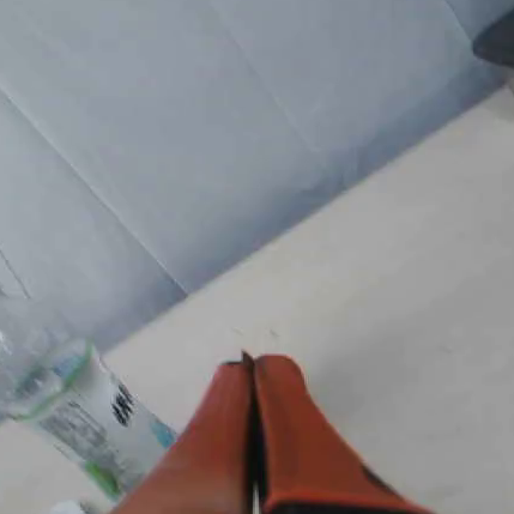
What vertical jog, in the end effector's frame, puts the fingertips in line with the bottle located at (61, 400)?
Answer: 151 mm down
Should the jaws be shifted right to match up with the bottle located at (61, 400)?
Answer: no
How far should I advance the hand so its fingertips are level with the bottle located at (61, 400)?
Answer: 221 mm
